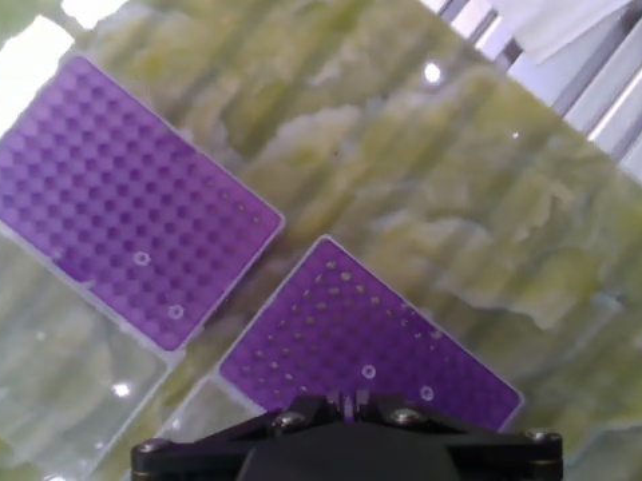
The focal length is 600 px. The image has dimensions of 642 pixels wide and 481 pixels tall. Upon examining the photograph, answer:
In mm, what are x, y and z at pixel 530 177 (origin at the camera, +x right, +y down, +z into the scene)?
(113, -34, 319)

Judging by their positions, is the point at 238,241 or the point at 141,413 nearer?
the point at 238,241

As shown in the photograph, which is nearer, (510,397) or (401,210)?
(510,397)

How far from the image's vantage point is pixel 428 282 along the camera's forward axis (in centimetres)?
32.0

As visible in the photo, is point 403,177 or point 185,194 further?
point 403,177

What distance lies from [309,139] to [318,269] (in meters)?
0.082

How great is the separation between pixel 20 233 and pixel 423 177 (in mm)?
196

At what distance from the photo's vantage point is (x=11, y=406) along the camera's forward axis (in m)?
0.326

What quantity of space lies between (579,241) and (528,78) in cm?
9.3

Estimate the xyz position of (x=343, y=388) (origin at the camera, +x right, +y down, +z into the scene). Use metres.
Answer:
(0.010, 0.067, 0.274)

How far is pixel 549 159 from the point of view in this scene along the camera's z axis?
319 millimetres

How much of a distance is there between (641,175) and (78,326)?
31.2cm

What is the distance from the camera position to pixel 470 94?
321 millimetres

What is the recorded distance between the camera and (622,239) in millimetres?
318

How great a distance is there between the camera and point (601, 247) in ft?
1.045

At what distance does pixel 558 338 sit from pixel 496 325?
34mm

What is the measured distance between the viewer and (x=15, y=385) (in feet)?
1.068

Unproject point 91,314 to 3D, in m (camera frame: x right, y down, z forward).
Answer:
(-0.119, 0.039, 0.325)

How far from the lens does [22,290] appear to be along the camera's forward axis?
0.325 m

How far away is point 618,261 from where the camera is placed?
0.318 meters

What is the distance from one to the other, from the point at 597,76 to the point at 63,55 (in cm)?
28.5
